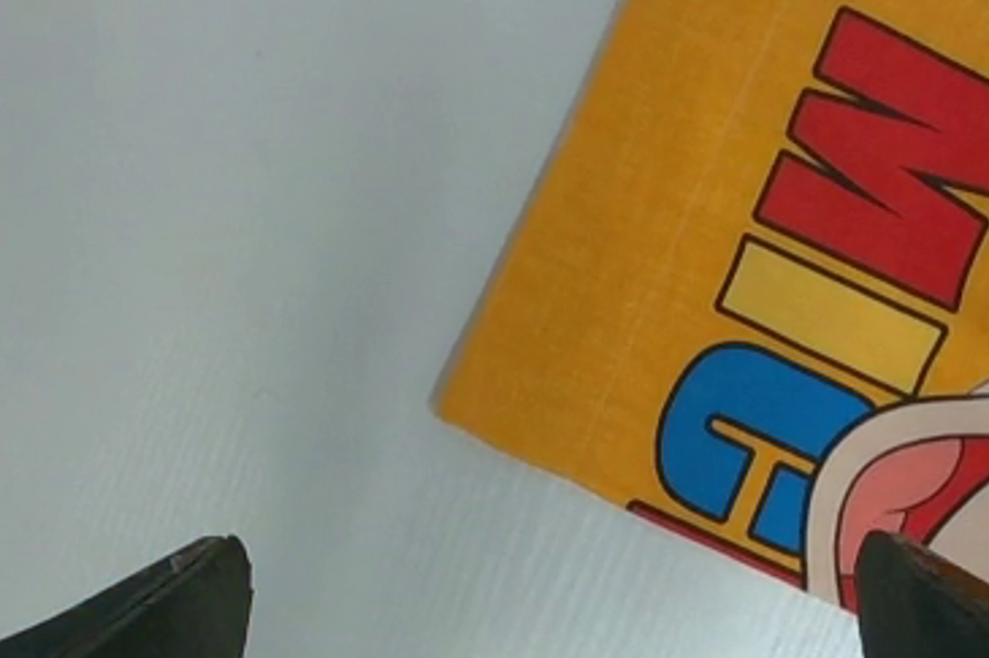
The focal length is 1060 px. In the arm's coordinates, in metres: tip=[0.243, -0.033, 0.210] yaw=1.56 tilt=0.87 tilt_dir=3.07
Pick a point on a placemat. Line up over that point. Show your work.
Placemat: at (795, 318)
Going straight down, the gripper lands at: (513, 483)
Gap right in the picture ~ 0.091 m
Gap up in the picture ~ 0.054 m
Picture right, in the arm's axes = (cos(yaw), sin(yaw)) = (cos(1.56), sin(1.56)) = (0.011, 1.000)
Picture up, in the arm's axes = (-sin(yaw), cos(yaw)) = (-1.000, 0.011)
Move = gap right * picture right + gap up * picture up = 0.091 * (0.011, 1.000) + 0.054 * (-1.000, 0.011) = (-0.053, 0.092) m
Goal = tip + move = (0.243, -0.033) + (-0.053, 0.092) = (0.190, 0.059) m
Distance to move = sqrt((-0.053)**2 + 0.092**2) = 0.106 m
Lined up already (within 0.02 m)? 0.106 >= 0.02, so no
